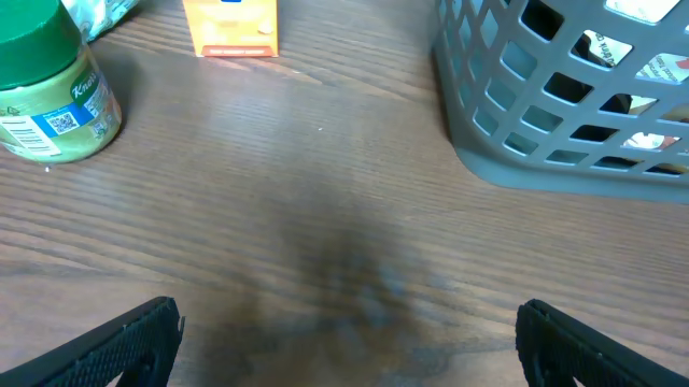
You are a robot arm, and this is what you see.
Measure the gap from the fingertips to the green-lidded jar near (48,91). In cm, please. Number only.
19.6
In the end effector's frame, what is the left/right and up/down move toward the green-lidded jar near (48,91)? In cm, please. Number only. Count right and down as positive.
(-15.5, -4.1)
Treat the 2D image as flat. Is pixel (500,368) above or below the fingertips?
below
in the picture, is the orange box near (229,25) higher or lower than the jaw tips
higher
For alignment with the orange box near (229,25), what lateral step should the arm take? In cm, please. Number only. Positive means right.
-9.1
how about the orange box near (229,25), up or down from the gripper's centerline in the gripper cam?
up
